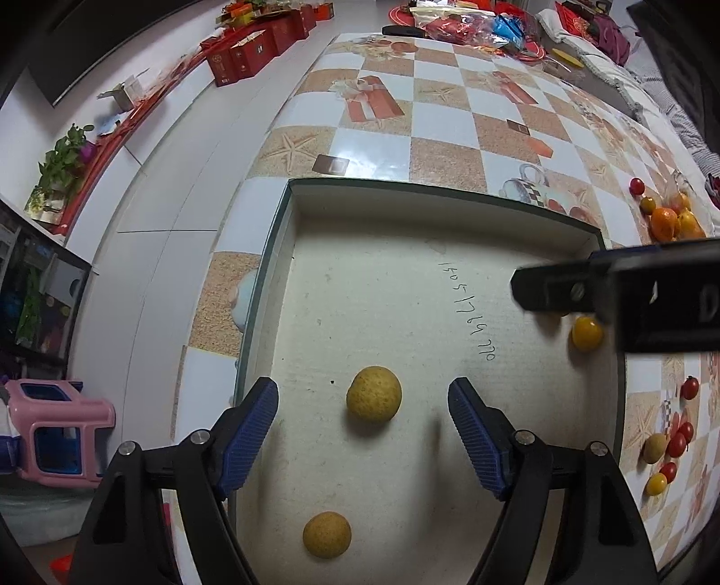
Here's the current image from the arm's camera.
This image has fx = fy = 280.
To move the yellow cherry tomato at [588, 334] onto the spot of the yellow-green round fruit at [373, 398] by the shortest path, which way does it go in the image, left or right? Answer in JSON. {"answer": "left"}
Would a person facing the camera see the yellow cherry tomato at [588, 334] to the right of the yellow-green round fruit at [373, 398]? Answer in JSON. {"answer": "no"}
